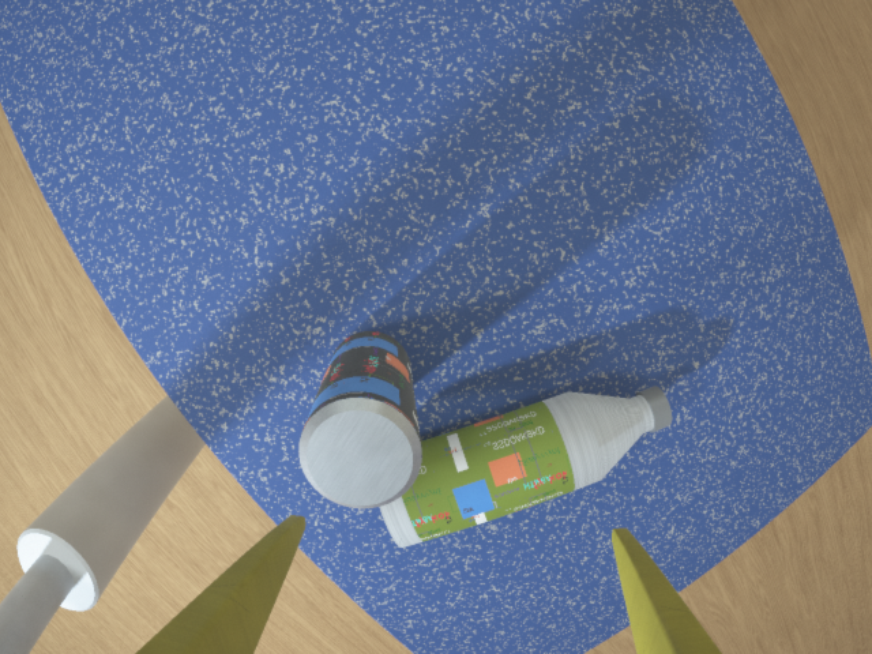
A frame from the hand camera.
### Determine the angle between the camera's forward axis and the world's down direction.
13 degrees

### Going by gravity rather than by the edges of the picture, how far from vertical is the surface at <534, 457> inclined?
63 degrees

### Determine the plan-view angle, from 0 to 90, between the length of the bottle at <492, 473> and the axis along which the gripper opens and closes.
17 degrees

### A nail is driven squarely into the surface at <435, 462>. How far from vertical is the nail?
57 degrees

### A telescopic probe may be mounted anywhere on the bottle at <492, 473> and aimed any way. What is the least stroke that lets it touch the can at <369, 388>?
2 centimeters

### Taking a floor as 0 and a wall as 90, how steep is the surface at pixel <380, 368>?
90 degrees

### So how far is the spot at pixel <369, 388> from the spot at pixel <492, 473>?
12 centimeters

